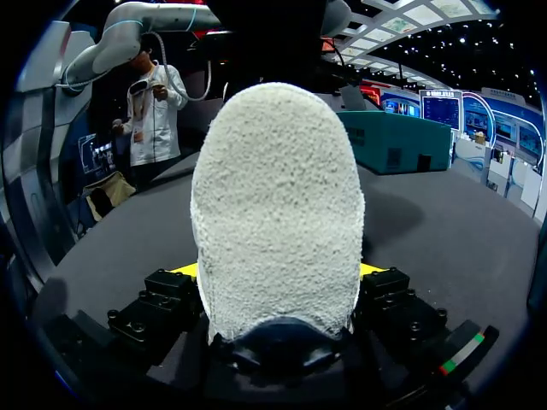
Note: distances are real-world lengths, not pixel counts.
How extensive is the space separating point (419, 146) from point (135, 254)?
58.1cm

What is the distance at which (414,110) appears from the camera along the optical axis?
4086 millimetres

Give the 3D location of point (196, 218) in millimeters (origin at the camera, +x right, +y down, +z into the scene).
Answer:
(-30, 8, 63)

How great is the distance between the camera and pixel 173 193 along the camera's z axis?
1.132 feet

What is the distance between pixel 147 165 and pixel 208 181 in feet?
3.992

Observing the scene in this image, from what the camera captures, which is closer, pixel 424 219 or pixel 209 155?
pixel 209 155

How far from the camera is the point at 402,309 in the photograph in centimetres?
4.8

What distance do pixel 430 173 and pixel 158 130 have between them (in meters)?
1.347

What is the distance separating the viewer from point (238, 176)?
0.060 m

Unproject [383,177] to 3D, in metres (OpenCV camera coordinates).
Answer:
(0.229, -0.042, 0.343)

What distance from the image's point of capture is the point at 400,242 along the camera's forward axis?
0.160 meters

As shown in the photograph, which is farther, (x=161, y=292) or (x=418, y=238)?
(x=418, y=238)

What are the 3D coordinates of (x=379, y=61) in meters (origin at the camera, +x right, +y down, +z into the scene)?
(3.474, -4.600, 4.106)

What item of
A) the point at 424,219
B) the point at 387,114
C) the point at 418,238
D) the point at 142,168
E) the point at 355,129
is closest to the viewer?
the point at 418,238

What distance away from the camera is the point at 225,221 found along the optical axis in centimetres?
6.0

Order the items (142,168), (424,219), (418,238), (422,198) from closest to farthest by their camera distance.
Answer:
(418,238), (424,219), (422,198), (142,168)

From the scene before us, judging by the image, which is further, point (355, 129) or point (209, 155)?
point (355, 129)

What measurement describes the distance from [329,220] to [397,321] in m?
0.048

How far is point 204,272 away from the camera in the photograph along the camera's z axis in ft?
0.203

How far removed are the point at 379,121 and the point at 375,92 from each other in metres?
5.753

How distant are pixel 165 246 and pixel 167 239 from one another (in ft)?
0.049

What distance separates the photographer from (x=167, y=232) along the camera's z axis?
0.210 meters

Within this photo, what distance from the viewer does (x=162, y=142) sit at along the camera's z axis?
3.156 feet
